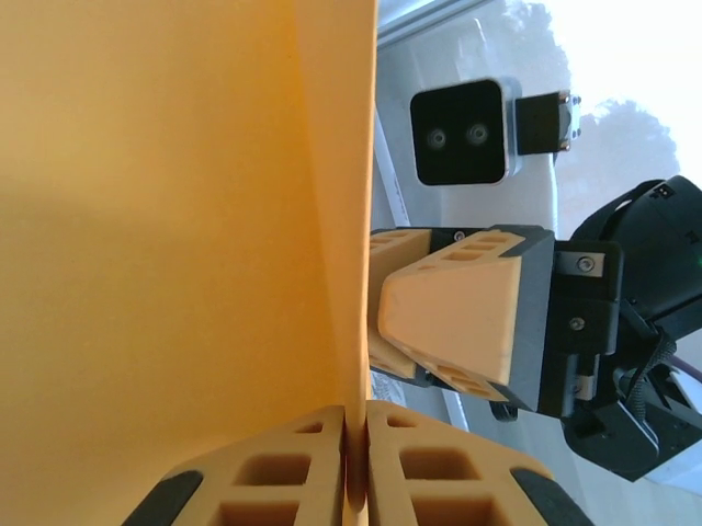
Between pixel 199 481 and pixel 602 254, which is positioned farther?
pixel 602 254

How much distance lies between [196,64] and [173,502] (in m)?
0.123

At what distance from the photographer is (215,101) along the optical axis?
133mm

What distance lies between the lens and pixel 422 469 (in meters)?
0.072

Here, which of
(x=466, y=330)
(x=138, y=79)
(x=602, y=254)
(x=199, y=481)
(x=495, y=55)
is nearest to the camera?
(x=199, y=481)

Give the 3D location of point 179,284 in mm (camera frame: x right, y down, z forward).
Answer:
(-52, 7, 134)

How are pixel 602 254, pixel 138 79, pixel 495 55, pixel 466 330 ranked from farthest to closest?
pixel 495 55, pixel 602 254, pixel 138 79, pixel 466 330

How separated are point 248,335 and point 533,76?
763 mm

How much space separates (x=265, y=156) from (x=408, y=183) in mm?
714

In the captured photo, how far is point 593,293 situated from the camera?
0.507 ft

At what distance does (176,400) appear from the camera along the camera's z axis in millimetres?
135

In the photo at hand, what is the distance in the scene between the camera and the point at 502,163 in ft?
0.564

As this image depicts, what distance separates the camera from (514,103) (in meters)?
0.168

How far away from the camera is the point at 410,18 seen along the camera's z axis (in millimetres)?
753

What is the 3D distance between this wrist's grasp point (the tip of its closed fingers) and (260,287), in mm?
56

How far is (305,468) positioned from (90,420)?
99mm

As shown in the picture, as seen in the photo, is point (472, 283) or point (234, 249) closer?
point (472, 283)

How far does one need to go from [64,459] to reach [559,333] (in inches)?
6.75

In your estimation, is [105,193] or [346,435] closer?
[346,435]

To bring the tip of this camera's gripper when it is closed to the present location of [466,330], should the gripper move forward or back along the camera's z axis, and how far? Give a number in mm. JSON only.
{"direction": "forward", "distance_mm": 18}

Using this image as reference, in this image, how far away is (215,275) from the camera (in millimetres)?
134

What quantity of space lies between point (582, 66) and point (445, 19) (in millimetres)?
246

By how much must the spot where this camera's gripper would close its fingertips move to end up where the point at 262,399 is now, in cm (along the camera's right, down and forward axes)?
(-2.8, 0.8, 4.1)

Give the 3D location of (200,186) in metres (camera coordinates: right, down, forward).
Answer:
(-0.045, -0.024, 0.133)

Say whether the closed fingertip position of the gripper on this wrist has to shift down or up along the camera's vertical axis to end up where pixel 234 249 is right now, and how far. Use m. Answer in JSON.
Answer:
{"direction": "up", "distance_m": 0.039}

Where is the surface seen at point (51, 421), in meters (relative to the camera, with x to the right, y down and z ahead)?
(-0.093, 0.050, 0.135)

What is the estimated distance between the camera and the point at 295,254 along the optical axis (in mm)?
133
